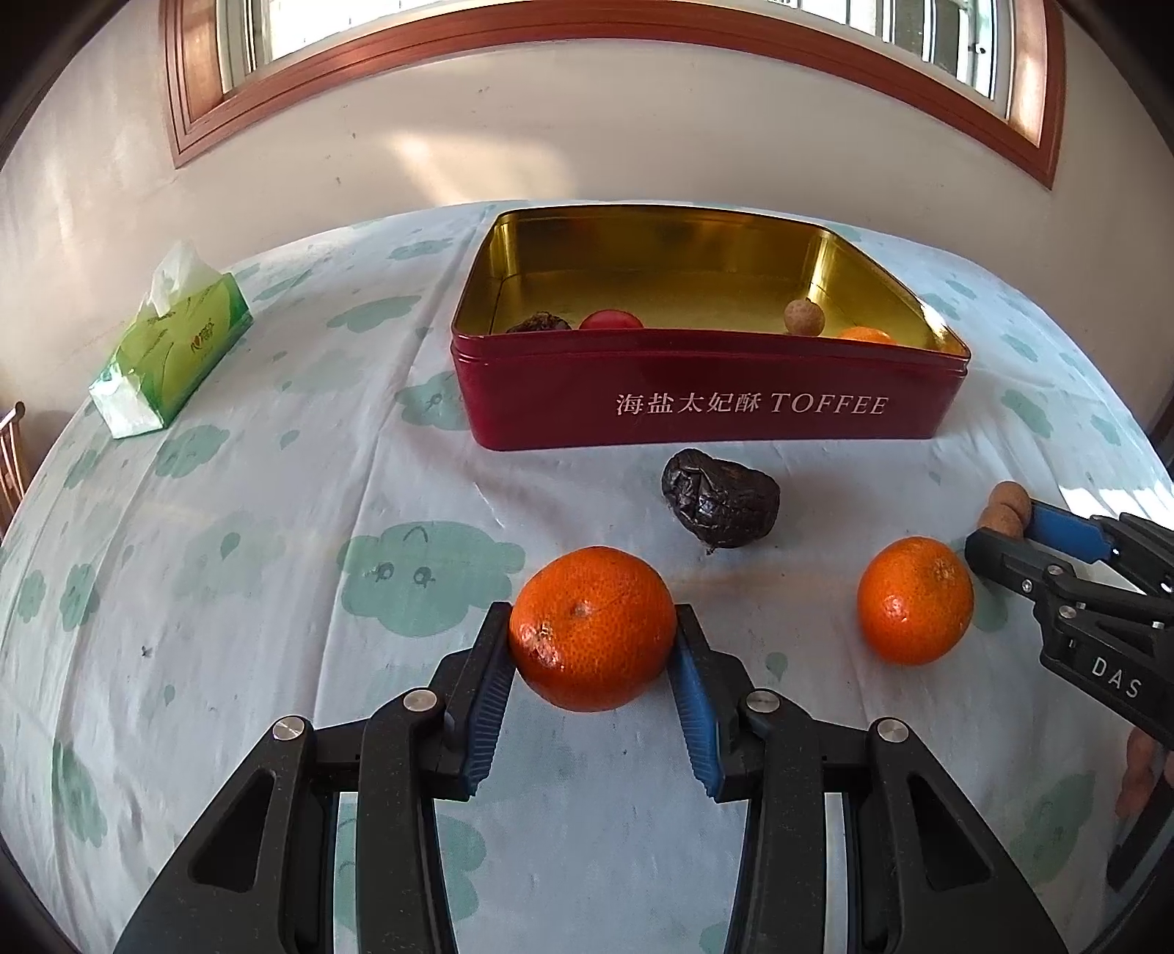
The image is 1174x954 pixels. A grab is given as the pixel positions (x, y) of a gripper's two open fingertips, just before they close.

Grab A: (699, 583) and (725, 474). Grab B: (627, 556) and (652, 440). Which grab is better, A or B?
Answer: A

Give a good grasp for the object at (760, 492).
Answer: [[621, 506], [802, 531]]

